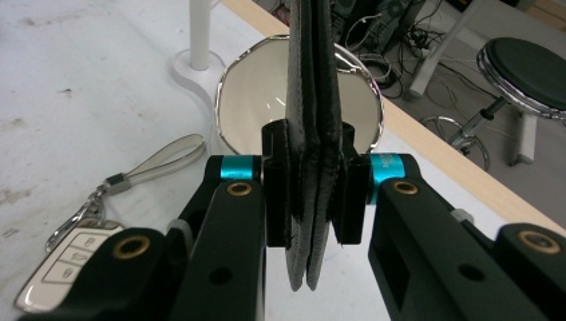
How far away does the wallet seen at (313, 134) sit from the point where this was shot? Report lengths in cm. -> 7.0 centimetres, roughly.
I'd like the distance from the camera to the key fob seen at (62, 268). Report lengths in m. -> Maybe 0.186 metres.
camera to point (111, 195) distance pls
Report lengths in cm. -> Maybe 23.9 centimetres.
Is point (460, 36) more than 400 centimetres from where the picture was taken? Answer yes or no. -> no
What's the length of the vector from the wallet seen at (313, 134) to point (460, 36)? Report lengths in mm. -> I get 2344 millimetres.
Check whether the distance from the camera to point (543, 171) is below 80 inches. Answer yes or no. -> yes
